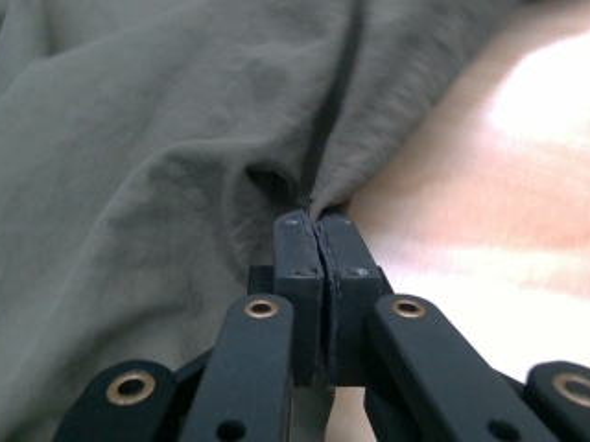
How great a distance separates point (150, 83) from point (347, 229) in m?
0.12

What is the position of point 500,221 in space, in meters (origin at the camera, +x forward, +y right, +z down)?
(0.135, 0.068, 0.000)

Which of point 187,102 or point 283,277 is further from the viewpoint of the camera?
point 187,102

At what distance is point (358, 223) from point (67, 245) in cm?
10.2

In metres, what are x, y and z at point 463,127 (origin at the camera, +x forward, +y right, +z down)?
(0.154, 0.064, -0.035)

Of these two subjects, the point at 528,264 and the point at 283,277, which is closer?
the point at 283,277

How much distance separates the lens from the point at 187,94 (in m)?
0.16

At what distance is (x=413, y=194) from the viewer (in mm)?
142

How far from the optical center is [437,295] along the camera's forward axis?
0.410ft

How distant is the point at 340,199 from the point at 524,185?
6.7cm

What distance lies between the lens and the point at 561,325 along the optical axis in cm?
11.8

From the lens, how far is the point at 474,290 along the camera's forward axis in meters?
0.12

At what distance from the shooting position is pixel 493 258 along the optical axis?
12.9cm

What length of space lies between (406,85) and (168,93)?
9.3cm

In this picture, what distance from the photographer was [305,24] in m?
0.16

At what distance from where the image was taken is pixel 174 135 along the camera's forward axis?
0.15 metres

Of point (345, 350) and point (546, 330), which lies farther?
point (546, 330)

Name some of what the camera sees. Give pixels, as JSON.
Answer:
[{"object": "shorts", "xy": [118, 185]}]
